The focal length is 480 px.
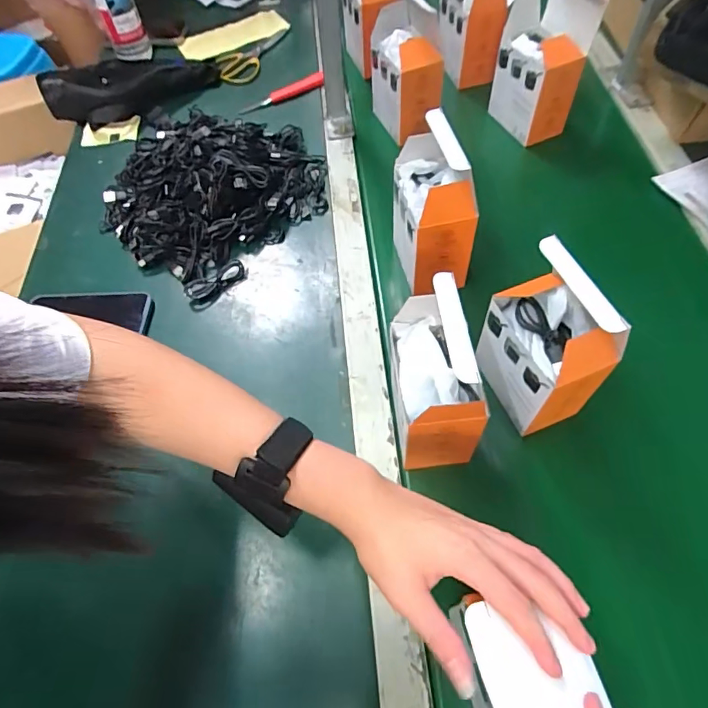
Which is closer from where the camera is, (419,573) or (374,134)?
(419,573)

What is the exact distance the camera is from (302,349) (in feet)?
1.758

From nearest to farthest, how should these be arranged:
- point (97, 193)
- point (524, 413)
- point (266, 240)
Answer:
1. point (524, 413)
2. point (266, 240)
3. point (97, 193)

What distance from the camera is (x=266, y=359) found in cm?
53.4

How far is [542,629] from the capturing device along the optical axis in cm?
27.6

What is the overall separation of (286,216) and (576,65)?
0.417 metres

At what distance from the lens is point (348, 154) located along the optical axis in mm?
712

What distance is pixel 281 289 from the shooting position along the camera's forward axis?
58.1 centimetres

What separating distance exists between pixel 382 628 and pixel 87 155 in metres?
0.762

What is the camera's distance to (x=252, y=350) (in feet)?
1.775

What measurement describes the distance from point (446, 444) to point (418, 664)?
173mm

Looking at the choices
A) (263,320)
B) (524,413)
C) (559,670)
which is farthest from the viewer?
(263,320)

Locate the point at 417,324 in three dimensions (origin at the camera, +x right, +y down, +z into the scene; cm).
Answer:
(5.5, -2.5, 41.9)

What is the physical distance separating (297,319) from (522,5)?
51.2 centimetres

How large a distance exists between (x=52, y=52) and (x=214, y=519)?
6.485 ft

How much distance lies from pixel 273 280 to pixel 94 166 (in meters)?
0.372

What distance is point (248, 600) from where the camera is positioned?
409 mm

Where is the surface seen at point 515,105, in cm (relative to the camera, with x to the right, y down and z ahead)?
(22.8, -34.9, 68.3)

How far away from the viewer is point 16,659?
1.450 feet

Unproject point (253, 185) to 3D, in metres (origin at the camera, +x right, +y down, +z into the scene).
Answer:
(-0.129, -0.215, 0.621)

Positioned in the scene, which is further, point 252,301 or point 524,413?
point 252,301

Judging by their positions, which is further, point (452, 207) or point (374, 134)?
point (374, 134)

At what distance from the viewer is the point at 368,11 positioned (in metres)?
0.739
